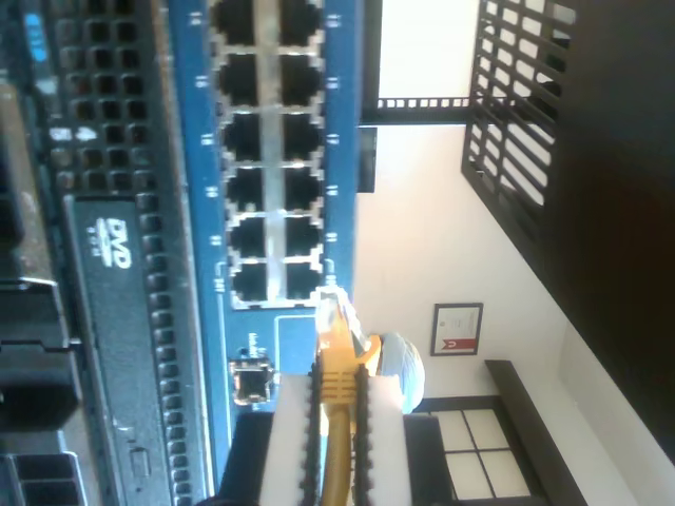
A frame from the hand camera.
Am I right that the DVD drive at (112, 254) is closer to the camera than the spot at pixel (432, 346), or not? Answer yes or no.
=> yes
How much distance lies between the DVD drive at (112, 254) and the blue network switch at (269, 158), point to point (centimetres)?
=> My estimate is 5 cm.
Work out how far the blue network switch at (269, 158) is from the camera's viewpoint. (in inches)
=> Roughly 6 in.
